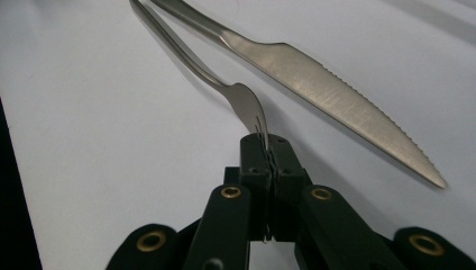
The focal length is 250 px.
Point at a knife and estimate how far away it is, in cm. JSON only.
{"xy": [326, 89], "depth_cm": 11.7}
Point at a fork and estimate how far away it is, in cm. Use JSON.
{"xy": [241, 98], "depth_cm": 11.7}
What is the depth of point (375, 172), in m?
0.098
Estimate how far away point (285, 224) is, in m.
0.075
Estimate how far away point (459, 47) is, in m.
0.107
